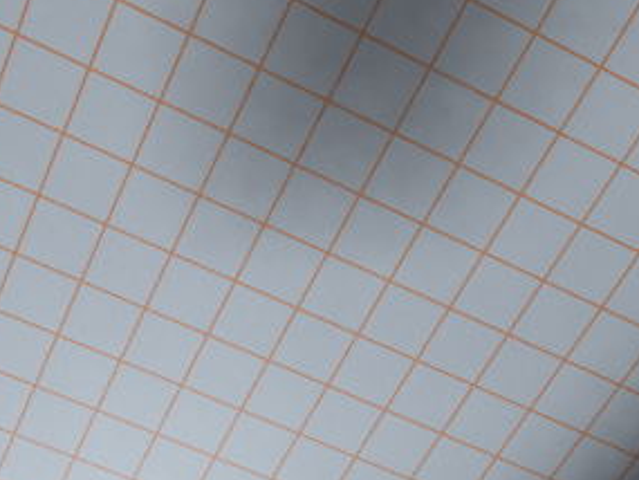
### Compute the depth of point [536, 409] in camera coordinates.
13.1 centimeters.

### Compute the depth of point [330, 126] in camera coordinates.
11.5 centimeters.

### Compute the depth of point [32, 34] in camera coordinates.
11.0 centimeters.

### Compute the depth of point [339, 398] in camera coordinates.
13.1 centimeters.

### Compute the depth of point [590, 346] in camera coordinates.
12.7 centimeters.

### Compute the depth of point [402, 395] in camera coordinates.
13.1 centimeters.

